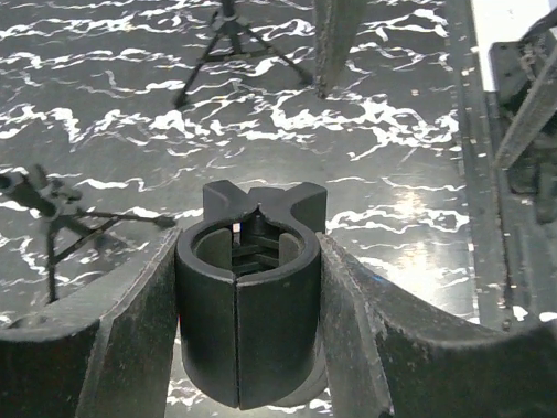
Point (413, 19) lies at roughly 565 mm from the camera.
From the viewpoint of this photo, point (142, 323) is 92 mm away.
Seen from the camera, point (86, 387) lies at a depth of 62 mm.
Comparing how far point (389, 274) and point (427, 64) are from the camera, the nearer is point (389, 274).
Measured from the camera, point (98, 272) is 477 mm away.
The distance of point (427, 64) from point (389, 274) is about 270 mm.
